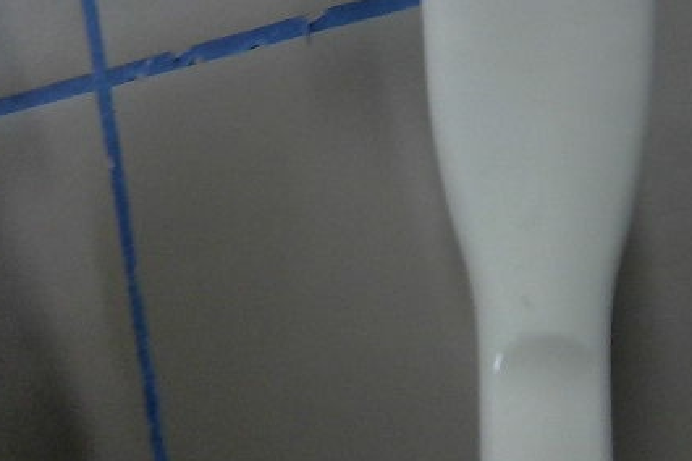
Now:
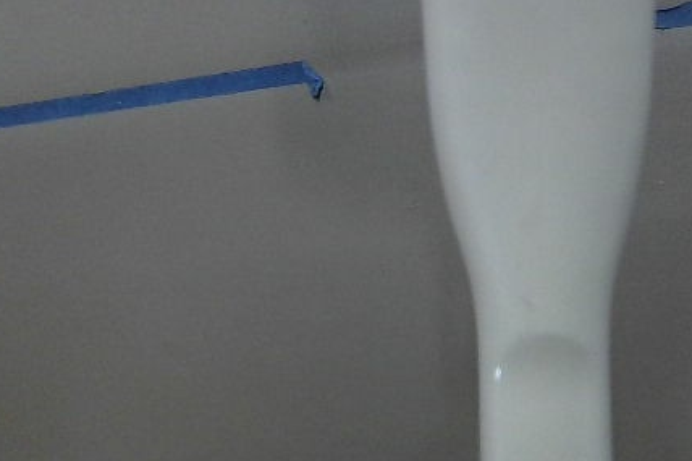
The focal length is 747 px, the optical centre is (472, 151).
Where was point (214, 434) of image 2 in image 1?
[615, 309]
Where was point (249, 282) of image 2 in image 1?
[643, 152]
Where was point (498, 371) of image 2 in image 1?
moved
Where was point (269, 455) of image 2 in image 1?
[678, 327]
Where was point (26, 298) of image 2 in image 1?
[404, 187]
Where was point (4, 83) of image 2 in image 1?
out of view
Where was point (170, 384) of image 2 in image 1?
hidden
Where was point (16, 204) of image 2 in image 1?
[385, 95]
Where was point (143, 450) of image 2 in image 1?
hidden
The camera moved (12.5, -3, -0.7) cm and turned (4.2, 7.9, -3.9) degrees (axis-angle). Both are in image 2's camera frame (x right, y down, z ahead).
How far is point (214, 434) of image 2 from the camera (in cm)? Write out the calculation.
In image 1: (615, 309)
Lens distortion: small
Without the rotation = (615, 309) rotated by (-4.2, -7.9, 3.9) degrees = (499, 370)
Parallax in x = 499 - 214 = 285 px
Pixels from centre = 499 - 472 = 27 px
Depth = (focal length * move right - pixels from centre * move ahead) / parallax = (747 * 12.5 - 27 * (-0.7)) / 285 = (9337.5 - (-18.9)) / 285 = 9356.4 / 285 = 32.8 cm
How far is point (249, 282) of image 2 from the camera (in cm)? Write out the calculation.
In image 1: (643, 152)
Lens distortion: small
Without the rotation = (643, 152) rotated by (-4.2, -7.9, 3.9) degrees = (535, 214)
Parallax in x = 535 - 249 = 286 px
Pixels from centre = 535 - 472 = 63 px
Depth = (focal length * move right - pixels from centre * move ahead) / parallax = (747 * 12.5 - 63 * (-0.7)) / 286 = (9337.5 - (-44.1)) / 286 = 9381.6 / 286 = 32.8 cm
